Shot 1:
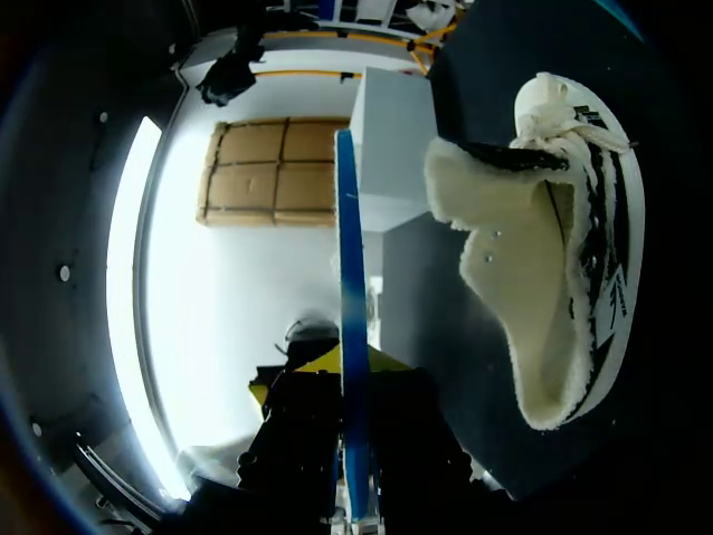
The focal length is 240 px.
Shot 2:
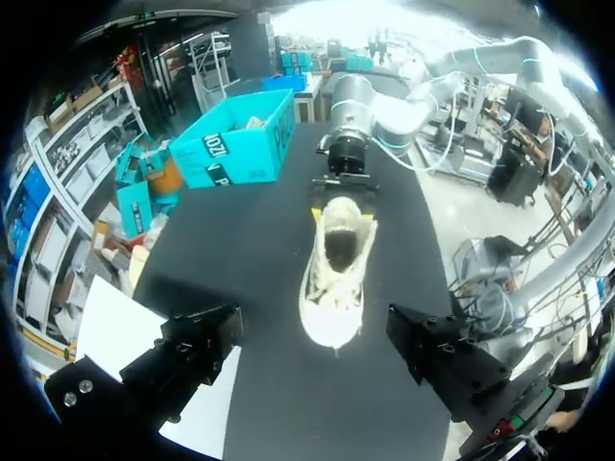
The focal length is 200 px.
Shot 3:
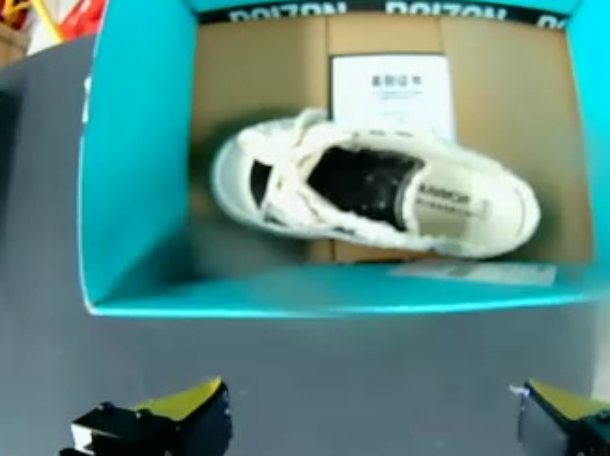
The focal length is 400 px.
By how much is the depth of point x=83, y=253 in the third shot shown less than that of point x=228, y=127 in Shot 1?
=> 3.9 feet
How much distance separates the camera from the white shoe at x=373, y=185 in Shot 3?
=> 1.0 feet
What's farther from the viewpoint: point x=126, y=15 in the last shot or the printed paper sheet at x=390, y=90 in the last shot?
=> the printed paper sheet at x=390, y=90 in the last shot
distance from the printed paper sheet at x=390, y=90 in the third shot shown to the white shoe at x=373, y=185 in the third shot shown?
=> 0.4 feet
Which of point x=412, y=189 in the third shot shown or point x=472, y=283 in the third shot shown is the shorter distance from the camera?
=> point x=472, y=283 in the third shot shown
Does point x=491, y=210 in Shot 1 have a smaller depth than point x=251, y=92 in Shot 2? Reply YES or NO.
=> YES
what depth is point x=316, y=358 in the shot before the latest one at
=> 0.9 feet
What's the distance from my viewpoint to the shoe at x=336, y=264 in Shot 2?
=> 1.0 feet
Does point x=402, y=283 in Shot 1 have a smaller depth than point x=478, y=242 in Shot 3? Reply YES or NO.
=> NO
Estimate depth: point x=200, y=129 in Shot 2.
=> 1.7 feet
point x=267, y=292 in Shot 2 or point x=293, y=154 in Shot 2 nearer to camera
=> point x=267, y=292 in Shot 2
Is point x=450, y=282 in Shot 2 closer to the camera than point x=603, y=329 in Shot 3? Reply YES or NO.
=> NO
